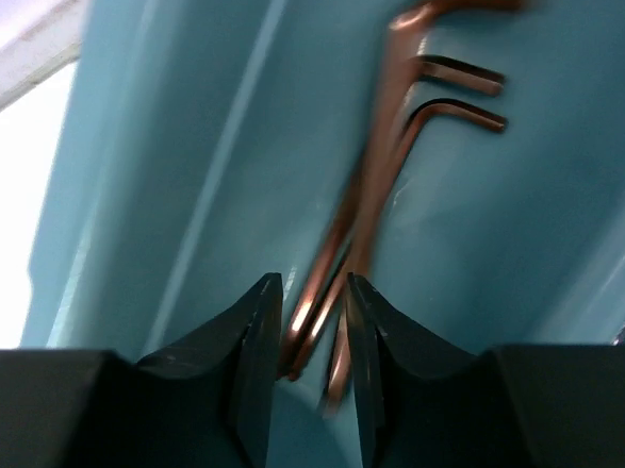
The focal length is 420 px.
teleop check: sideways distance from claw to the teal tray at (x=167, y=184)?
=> 1.8 inches to the left
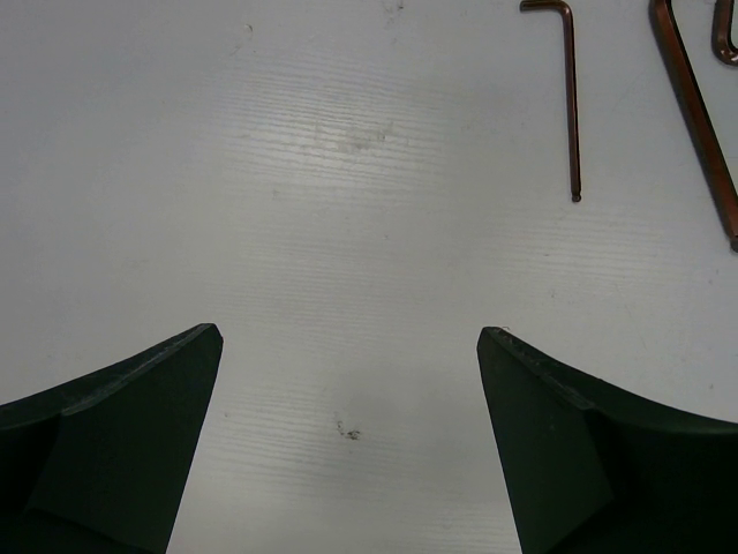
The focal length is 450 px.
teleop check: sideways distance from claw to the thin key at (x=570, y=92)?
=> 5.2 inches to the right
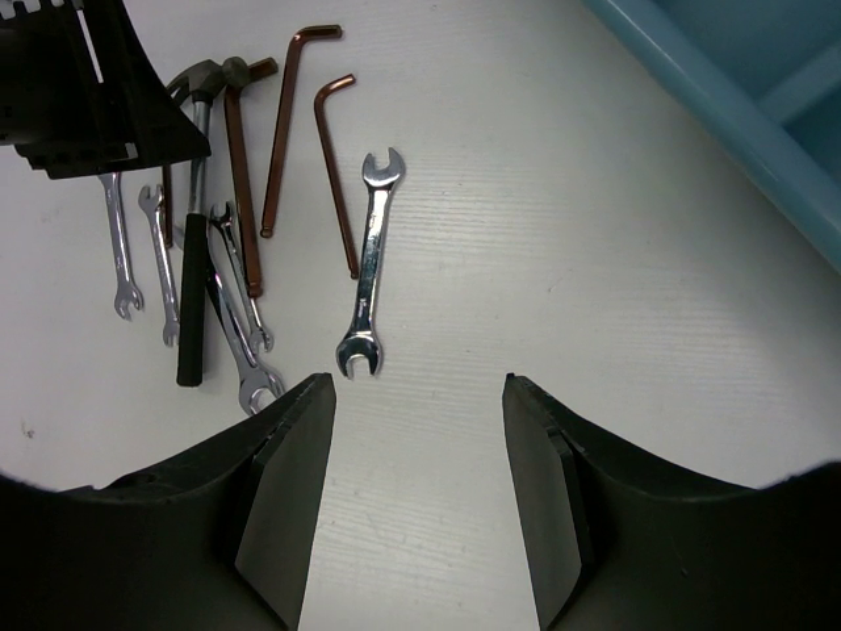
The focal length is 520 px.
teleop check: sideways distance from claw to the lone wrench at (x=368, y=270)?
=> 1.3 inches to the left
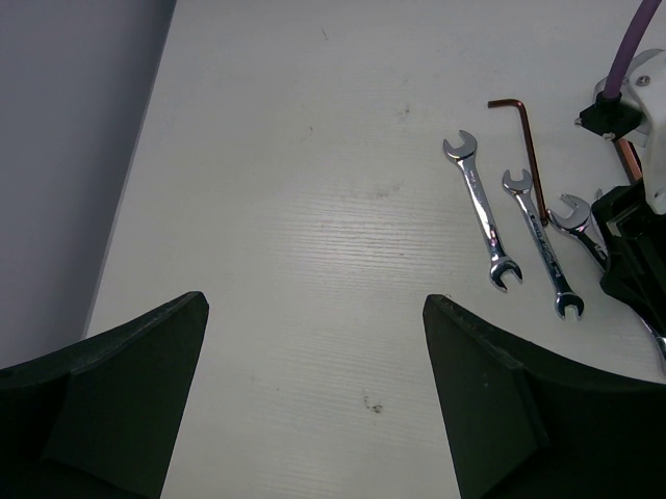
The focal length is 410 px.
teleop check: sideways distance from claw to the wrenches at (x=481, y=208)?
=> 5.4 inches to the right
